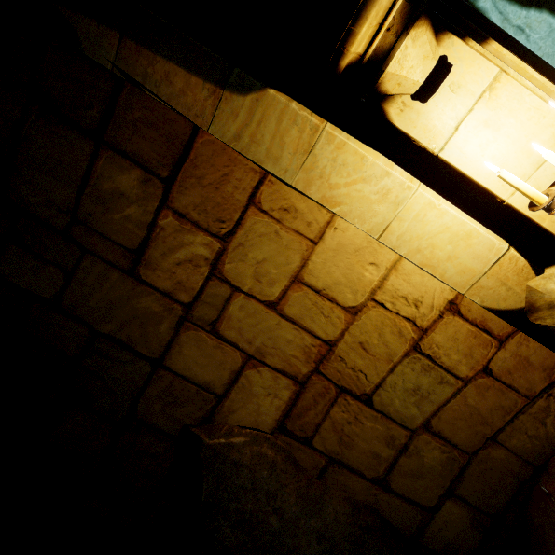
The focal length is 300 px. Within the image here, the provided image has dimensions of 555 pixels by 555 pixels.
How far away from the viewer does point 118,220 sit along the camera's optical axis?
81.8 inches

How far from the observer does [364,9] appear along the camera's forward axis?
1289 millimetres

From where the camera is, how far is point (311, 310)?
219 centimetres

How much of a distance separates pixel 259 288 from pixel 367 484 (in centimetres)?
186

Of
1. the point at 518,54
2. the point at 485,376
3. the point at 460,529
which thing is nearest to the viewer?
the point at 518,54

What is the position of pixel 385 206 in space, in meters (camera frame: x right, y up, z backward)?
(0.69, 0.46, -1.94)

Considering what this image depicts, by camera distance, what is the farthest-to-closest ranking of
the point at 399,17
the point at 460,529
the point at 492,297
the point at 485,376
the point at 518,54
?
the point at 460,529, the point at 485,376, the point at 492,297, the point at 518,54, the point at 399,17

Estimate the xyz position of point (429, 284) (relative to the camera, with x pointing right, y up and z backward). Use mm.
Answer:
(1057, -52, -2107)

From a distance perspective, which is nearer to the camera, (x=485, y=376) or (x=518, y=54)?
(x=518, y=54)

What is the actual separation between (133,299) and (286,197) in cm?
133

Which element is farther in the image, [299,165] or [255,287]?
[255,287]

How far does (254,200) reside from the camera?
1992 mm

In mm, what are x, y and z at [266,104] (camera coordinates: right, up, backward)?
(-69, 1035, -1794)

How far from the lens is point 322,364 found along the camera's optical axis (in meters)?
2.31

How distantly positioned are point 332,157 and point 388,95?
0.42m

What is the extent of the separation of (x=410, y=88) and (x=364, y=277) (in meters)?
1.12

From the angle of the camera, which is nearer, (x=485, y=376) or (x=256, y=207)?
(x=256, y=207)

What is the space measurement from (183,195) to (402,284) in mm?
1628

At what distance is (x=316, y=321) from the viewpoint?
2211mm

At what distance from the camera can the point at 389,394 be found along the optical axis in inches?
92.9

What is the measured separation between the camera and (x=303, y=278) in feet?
7.00

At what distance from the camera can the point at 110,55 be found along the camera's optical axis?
178 cm

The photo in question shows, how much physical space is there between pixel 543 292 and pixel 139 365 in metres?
2.86
